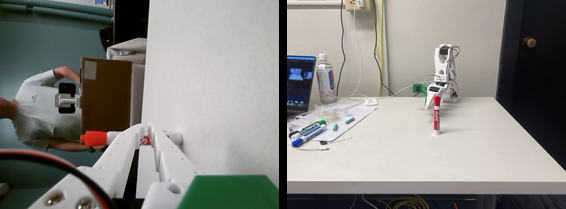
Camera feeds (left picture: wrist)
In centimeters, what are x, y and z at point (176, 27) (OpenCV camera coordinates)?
(4.9, -10.3, 19.7)

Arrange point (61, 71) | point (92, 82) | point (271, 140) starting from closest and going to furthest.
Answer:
1. point (271, 140)
2. point (92, 82)
3. point (61, 71)

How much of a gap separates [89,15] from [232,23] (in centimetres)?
277.0

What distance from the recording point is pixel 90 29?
93.57 inches

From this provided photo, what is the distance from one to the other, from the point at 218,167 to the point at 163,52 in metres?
0.18

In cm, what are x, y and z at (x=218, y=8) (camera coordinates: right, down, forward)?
(6.6, -8.1, 12.5)

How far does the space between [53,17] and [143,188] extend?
2740mm

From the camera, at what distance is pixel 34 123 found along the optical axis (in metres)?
1.00

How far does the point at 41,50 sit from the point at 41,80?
1469mm

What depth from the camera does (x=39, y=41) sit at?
218.5 cm

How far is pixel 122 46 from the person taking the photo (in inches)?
51.40

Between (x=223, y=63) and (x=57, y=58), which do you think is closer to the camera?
(x=223, y=63)

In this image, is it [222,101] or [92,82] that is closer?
[222,101]

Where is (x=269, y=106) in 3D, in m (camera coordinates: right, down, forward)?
(0.078, 0.000, 0.090)

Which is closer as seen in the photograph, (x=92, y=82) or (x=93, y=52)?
(x=92, y=82)

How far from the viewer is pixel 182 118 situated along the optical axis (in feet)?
0.63

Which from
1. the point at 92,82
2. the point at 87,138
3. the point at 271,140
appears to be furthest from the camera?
the point at 92,82

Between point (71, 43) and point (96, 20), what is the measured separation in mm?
550

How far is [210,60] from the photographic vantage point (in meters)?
0.14

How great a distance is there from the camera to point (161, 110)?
26.2 centimetres

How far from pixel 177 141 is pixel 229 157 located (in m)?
0.07

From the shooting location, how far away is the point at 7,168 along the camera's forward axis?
2229 millimetres

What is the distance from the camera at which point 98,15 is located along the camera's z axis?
2.41 m
